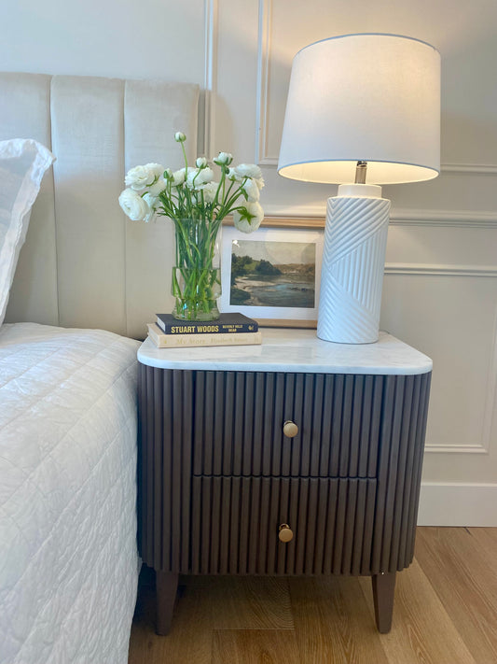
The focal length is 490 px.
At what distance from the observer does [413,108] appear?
1061 mm

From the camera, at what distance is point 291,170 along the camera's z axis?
1325 mm

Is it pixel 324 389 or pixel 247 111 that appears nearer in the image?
pixel 324 389

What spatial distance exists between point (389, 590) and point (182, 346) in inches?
29.4

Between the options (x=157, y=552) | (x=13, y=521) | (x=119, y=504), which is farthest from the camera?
(x=157, y=552)

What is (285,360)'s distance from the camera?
40.9 inches

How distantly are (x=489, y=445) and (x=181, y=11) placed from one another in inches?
63.5

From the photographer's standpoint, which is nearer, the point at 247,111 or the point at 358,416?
the point at 358,416

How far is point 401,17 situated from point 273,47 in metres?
0.37

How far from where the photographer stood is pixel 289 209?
1.48 m

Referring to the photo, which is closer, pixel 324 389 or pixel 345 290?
pixel 324 389

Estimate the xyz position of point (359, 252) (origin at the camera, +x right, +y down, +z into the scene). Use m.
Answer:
(0.27, -0.19, 1.20)

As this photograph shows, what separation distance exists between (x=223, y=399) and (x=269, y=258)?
59 cm

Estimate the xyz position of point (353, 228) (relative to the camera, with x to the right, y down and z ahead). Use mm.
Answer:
(256, -252, 1197)

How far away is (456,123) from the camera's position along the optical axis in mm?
1450

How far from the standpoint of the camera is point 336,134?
1072 millimetres

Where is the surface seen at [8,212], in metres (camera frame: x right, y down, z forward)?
(-0.56, -0.28, 1.16)

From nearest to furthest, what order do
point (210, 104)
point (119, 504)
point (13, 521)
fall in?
point (13, 521) < point (119, 504) < point (210, 104)

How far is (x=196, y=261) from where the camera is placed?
1154 mm

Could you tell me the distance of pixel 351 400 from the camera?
1.05m

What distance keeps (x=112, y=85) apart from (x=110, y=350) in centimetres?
71

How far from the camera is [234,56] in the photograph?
1390 millimetres

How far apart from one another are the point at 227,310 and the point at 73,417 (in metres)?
0.76
